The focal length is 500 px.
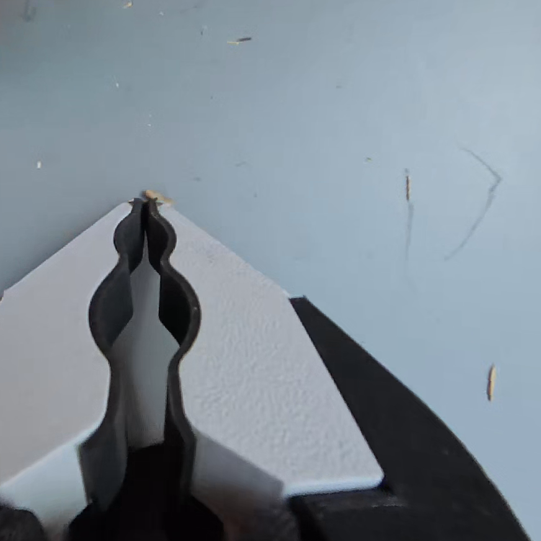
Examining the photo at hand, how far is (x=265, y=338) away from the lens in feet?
0.29

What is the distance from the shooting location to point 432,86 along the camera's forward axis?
0.558ft

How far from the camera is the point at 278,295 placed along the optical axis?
0.10 metres

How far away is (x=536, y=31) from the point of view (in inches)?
6.97

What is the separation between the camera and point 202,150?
154 millimetres

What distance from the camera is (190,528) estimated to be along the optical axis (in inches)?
5.95

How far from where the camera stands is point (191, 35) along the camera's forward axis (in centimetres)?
15.2

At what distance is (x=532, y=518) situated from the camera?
0.18 meters

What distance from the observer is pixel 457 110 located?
17.2cm
